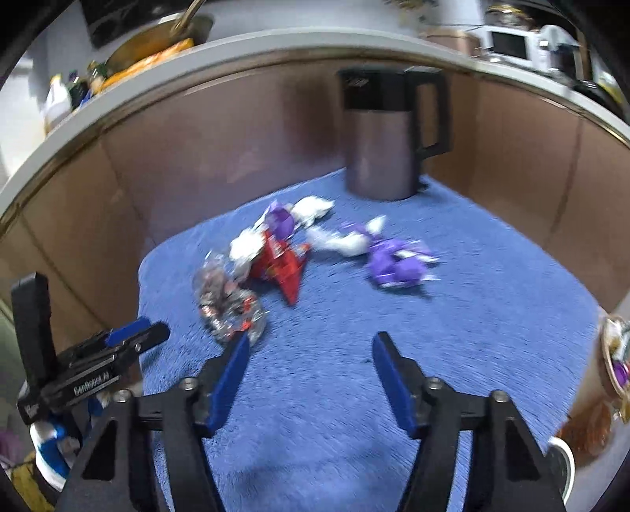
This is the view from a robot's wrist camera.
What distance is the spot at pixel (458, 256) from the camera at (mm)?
285
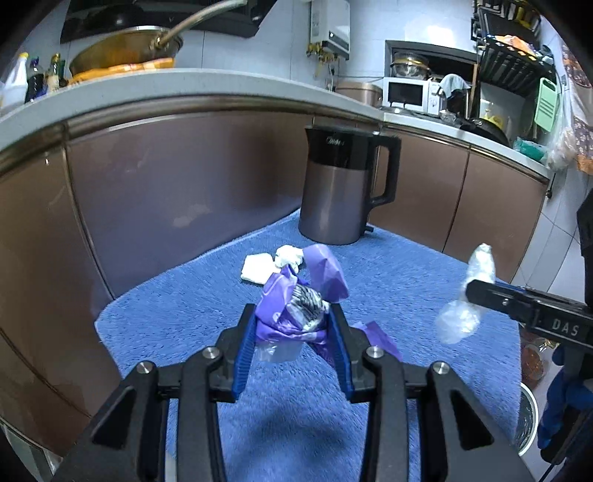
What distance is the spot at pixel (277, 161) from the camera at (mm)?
506
